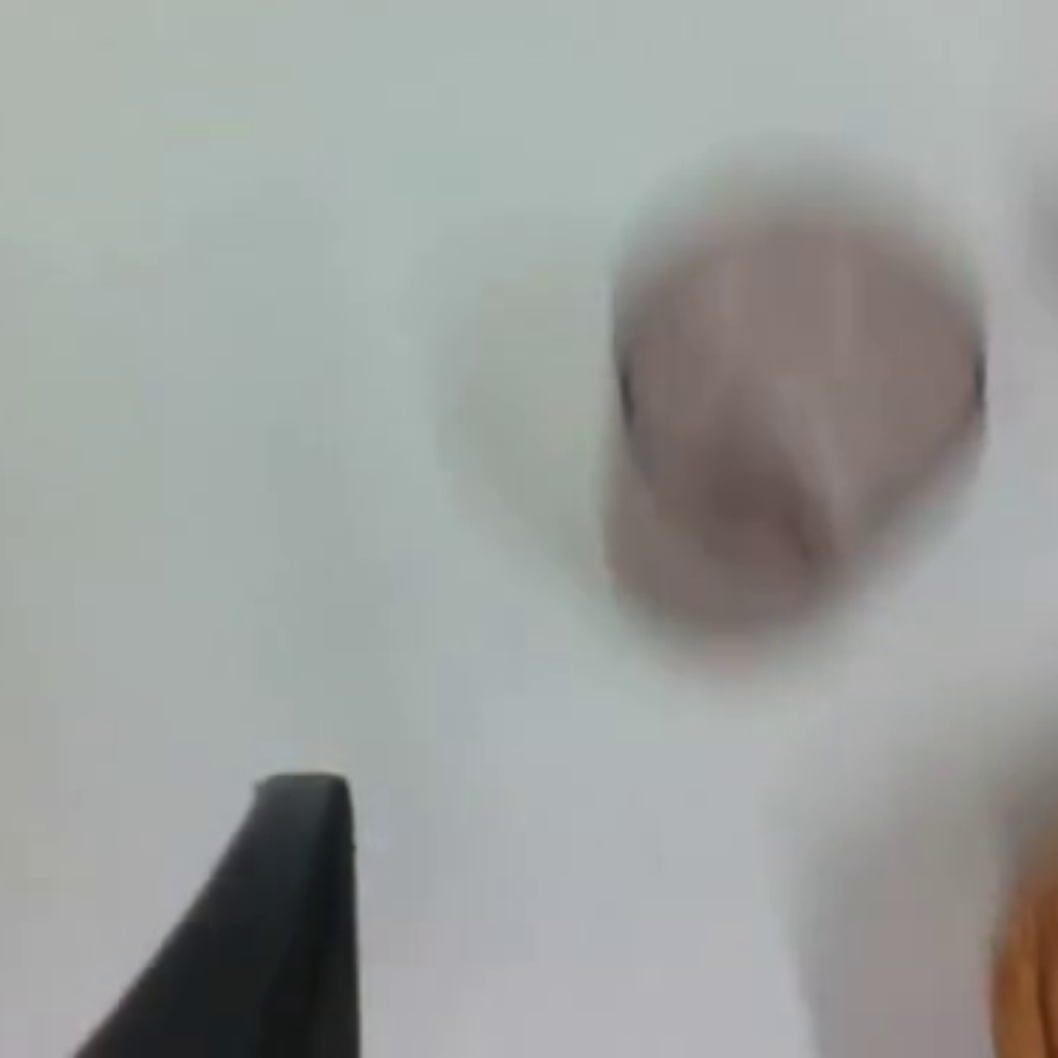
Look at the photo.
(1) For a two-finger grasp, how wide is the translucent pinkish cup?
Solution: I'd put it at 7 centimetres.
(2) Depth reading at the translucent pinkish cup?
Solution: Somewhere near 36 centimetres.
